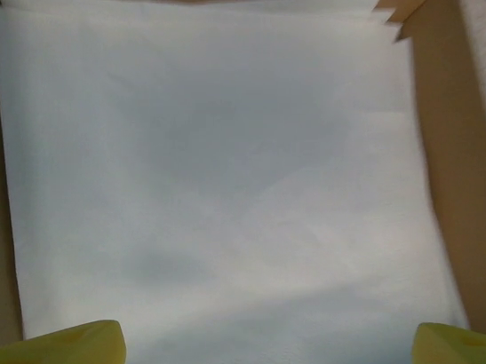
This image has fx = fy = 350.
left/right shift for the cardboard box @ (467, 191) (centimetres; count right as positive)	+10.2
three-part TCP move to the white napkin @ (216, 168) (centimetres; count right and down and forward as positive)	[-2.5, -1.7, +8.8]
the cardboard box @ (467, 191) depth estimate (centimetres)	17.5
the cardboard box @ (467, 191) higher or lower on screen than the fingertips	higher
